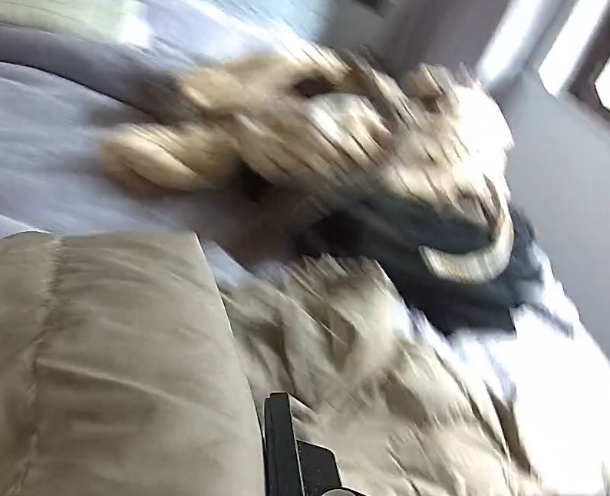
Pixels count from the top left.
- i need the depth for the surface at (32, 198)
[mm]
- Maybe 428 mm.
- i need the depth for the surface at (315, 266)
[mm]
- Maybe 444 mm.
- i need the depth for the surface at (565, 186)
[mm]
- Maybe 1295 mm.
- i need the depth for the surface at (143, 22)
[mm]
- Maybe 877 mm.
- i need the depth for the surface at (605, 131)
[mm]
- Maybe 1178 mm.
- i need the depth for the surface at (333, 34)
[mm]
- Maybe 1580 mm.
